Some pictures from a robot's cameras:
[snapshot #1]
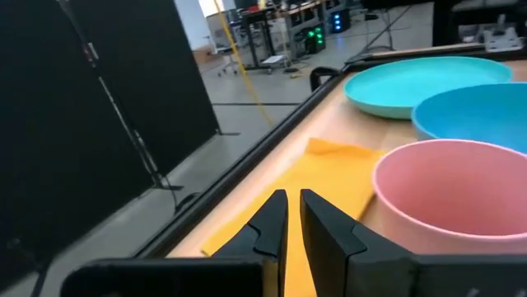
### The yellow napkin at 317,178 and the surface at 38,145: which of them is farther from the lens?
The surface at 38,145.

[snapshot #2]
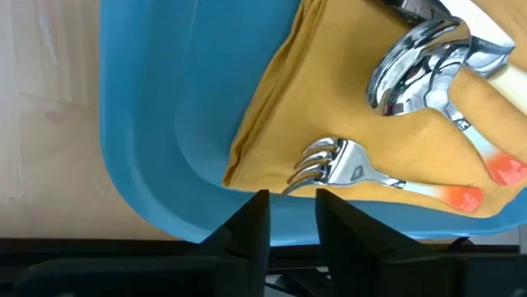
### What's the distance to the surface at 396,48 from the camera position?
8.5 cm.

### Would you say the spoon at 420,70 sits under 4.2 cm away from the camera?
No.

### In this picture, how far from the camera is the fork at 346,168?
12.2 cm.

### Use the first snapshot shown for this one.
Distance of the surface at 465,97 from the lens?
29.9 cm.

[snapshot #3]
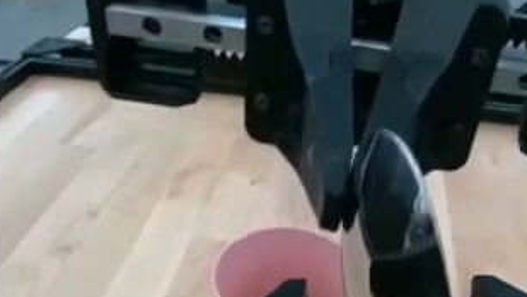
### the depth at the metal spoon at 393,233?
9.6 cm.

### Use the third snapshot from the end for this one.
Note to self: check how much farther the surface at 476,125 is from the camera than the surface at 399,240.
16.6 cm.

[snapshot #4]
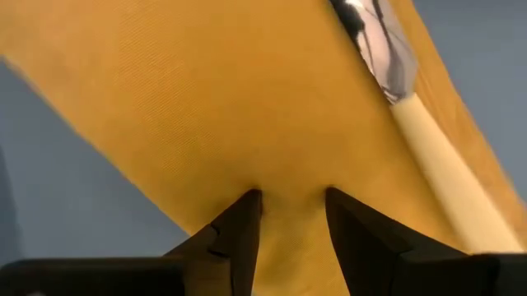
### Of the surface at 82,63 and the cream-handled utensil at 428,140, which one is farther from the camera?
The cream-handled utensil at 428,140.

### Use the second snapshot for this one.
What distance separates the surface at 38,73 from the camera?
7.3 cm.

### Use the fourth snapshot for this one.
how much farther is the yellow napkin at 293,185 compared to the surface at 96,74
2.3 cm.

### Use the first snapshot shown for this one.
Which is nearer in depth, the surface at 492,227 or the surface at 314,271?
The surface at 314,271.

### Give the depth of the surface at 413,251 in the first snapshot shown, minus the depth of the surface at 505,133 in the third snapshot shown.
-52.2 cm.

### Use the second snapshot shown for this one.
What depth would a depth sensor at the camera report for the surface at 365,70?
9.3 cm.

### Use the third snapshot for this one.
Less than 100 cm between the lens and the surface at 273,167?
Yes.

